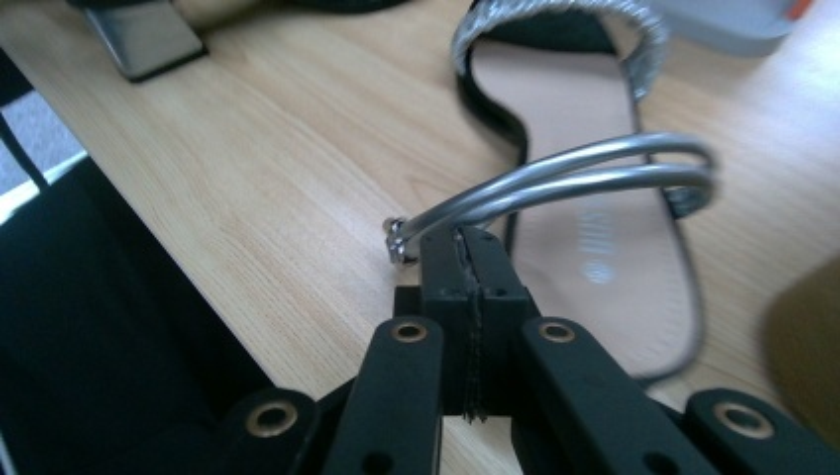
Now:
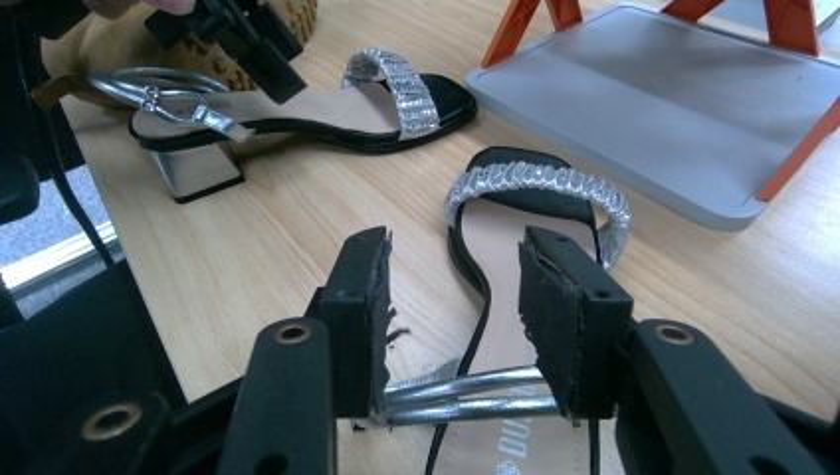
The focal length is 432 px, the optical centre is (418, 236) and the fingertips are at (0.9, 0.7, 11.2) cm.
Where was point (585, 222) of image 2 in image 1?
[607, 52]
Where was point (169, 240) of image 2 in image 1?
[131, 123]
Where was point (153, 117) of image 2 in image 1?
out of view
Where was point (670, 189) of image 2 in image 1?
[693, 17]
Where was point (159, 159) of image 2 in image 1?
[98, 21]
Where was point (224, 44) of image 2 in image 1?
out of view
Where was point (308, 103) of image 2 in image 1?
out of view
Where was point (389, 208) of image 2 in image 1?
[385, 67]
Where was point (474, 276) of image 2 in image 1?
[502, 122]
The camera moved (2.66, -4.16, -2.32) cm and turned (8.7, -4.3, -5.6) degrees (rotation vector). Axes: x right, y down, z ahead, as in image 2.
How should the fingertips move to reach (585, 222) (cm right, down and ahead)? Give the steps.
In image 1: (607, 52)
Lens distortion: small
Corrected for the turn = (607, 52) rotated by (-8.7, 4.3, 5.6) degrees = (651, 140)
Disparity in y = 140 - 222 = -82 px
Pixels from centre = 140 - 236 = -96 px
Depth = (focal length * move down - pixels from centre * move ahead) / disparity = (432 * (-4.16) - (-96) * (-2.32)) / (-82) = (-1797.12 - 222.72) / (-82) = -2019.84 / (-82) = 24.6 cm
Right of the camera = (x - centre x) * depth / focal length = (585 - 418) * 24.6 / 432 = 9.5 cm
Down from the camera = (y - centre y) * depth / focal length = (222 - 236) * 24.6 / 432 = -0.8 cm
From the fingertips = (right, down, depth) - fingertips = (9.5, -0.8, 24.6) - (0.9, 0.7, 11.2) = (8.6, -1.5, 13.4) cm
If I closed now, would that point be between the fingertips? no
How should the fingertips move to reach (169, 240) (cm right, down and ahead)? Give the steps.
In image 1: (131, 123)
Lens distortion: small
Corrected for the turn = (131, 123) rotated by (-8.7, 4.3, 5.6) degrees = (192, 171)
Disparity in y = 171 - 240 = -69 px
Pixels from centre = 171 - 236 = -65 px
Depth = (focal length * move down - pixels from centre * move ahead) / disparity = (432 * (-4.16) - (-65) * (-2.32)) / (-69) = (-1797.12 - 150.8) / (-69) = -1947.92 / (-69) = 28.2 cm
Right of the camera: about -16.4 cm
Down from the camera: about 0.3 cm
From the fingertips = (right, down, depth) - fingertips = (-16.4, 0.3, 28.2) - (0.9, 0.7, 11.2) = (-17.3, -0.4, 17.0) cm
If I closed now, would that point be between the fingertips? no
